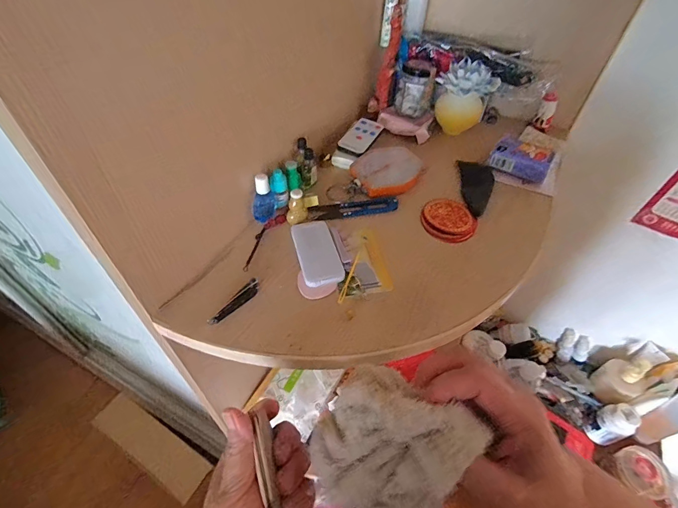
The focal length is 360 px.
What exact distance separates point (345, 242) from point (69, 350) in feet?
4.269

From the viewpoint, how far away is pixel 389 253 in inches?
14.88

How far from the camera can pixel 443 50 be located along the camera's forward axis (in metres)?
0.511

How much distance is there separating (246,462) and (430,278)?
0.738 feet

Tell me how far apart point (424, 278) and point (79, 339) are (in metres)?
1.297

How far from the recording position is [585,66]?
0.591 meters

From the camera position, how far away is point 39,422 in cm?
101.6

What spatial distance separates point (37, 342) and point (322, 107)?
5.699 ft

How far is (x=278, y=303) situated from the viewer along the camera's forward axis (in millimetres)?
331

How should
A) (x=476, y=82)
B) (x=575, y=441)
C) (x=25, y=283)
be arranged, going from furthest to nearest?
(x=25, y=283) > (x=575, y=441) > (x=476, y=82)

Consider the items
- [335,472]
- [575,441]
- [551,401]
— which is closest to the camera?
[335,472]

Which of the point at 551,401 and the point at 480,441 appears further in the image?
the point at 551,401

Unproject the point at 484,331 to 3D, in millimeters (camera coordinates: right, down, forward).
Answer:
(363, 194, 887)

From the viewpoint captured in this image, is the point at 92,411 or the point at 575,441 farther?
the point at 92,411

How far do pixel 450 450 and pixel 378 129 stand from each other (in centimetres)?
42.4

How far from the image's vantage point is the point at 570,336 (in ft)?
2.690

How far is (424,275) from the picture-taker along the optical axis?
358mm

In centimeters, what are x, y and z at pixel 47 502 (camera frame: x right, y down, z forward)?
(-75.9, 64.7, 92.5)

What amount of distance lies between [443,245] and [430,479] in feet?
0.790

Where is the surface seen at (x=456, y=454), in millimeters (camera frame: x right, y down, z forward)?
(65, 110, 195)

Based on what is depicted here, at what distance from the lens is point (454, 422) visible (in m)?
0.207

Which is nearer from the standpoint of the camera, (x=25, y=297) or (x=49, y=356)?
(x=25, y=297)

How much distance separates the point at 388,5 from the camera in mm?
486
